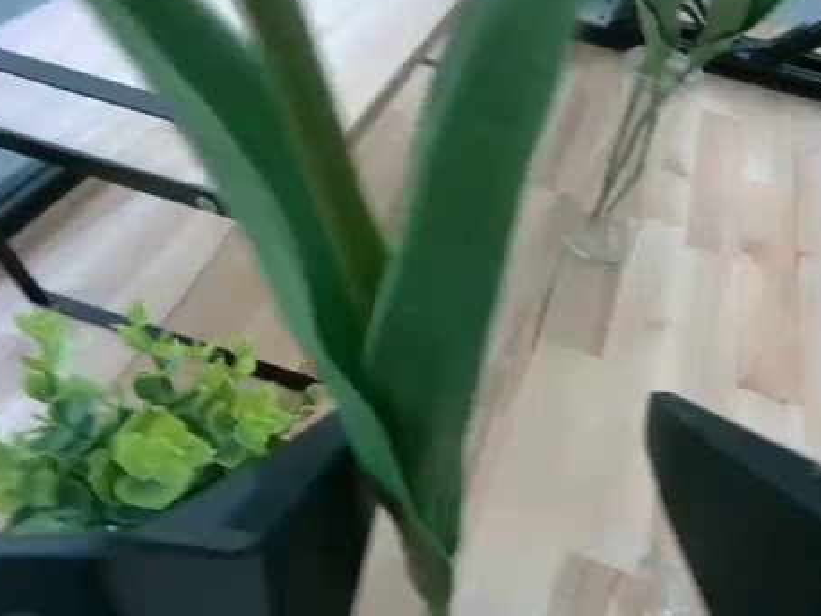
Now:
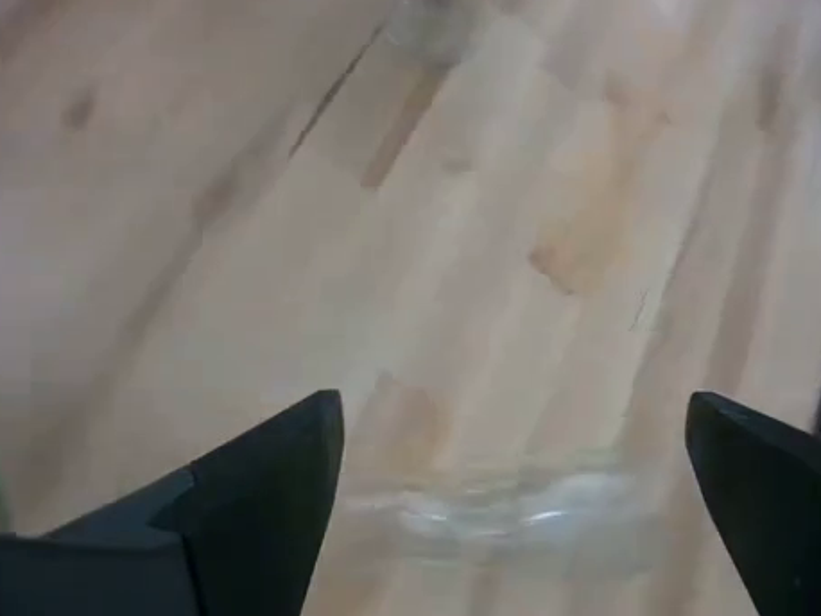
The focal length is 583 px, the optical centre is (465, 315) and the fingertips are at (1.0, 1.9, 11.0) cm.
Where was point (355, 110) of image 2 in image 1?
[568, 306]
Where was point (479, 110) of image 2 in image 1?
[653, 285]
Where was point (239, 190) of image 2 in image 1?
[507, 378]
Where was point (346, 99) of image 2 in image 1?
[559, 301]
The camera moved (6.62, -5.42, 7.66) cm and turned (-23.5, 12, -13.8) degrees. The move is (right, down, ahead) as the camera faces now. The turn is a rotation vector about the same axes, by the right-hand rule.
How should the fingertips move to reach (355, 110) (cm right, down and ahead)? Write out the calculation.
Same point in image 1: (568, 306)
Lens distortion: small
With the camera's turn undone = (568, 306) rotated by (23.5, -12, 13.8) degrees = (478, 67)
Disparity in x = 478 - 355 = 123 px
Pixels from centre = 478 - 465 = 13 px
Depth = (focal length * move right - pixels from centre * move ahead) / disparity = (583 * 6.62 - 13 * 7.66) / 123 = (3859.46 - 99.58) / 123 = 3759.88 / 123 = 30.6 cm
Right of the camera = (x - centre x) * depth / focal length = (355 - 465) * 30.6 / 583 = -5.8 cm
Down from the camera = (y - centre y) * depth / focal length = (110 - 315) * 30.6 / 583 = -10.8 cm
From the fingertips = (right, down, depth) - fingertips = (-5.8, -10.8, 30.6) - (1.0, 1.9, 11.0) = (-6.8, -12.7, 19.6) cm
Would closing now pinch that exact spot? no
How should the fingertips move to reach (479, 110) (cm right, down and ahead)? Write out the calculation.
Same point in image 1: (653, 285)
Lens distortion: small
With the camera's turn undone = (653, 285) rotated by (23.5, -12, 13.8) degrees = (568, 70)
Disparity in x = 568 - 479 = 89 px
Pixels from centre = 568 - 465 = 103 px
Depth = (focal length * move right - pixels from centre * move ahead) / disparity = (583 * 6.62 - 103 * 7.66) / 89 = (3859.46 - 788.98) / 89 = 3070.48 / 89 = 34.5 cm
Right of the camera = (x - centre x) * depth / focal length = (479 - 465) * 34.5 / 583 = 0.8 cm
Down from the camera = (y - centre y) * depth / focal length = (110 - 315) * 34.5 / 583 = -12.1 cm
From the fingertips = (right, down, depth) - fingertips = (0.8, -12.1, 34.5) - (1.0, 1.9, 11.0) = (-0.2, -14.0, 23.5) cm
Would closing now pinch that exact spot? no
